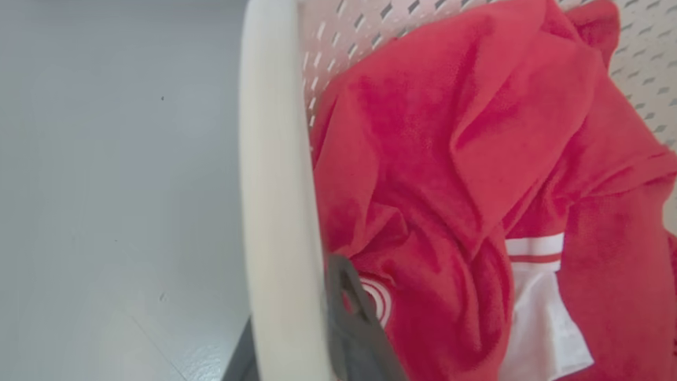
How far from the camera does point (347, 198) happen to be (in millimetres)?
151

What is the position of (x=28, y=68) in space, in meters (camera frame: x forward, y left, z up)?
(0.196, 0.168, 0.066)

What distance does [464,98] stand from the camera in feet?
0.500

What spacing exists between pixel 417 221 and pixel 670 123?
0.620ft

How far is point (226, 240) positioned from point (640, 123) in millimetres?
195

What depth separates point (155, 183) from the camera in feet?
0.643

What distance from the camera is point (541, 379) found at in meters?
0.158

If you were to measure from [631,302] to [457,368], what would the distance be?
0.075 meters

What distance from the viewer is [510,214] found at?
0.526 feet

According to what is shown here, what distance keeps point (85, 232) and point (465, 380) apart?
0.629 feet

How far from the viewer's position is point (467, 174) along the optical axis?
0.486 feet

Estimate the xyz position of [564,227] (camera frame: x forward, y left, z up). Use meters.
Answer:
(0.161, -0.094, -0.015)

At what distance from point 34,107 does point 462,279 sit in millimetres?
230

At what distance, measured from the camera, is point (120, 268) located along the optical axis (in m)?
0.186

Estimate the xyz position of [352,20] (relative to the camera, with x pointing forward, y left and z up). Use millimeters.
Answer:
(146, -5, 64)

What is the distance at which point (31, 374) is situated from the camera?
16.9cm

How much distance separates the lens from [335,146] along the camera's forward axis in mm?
152

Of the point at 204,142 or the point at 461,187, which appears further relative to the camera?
the point at 204,142

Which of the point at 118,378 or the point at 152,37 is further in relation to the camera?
the point at 152,37

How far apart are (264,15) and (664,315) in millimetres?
187

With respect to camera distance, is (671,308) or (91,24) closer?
(671,308)
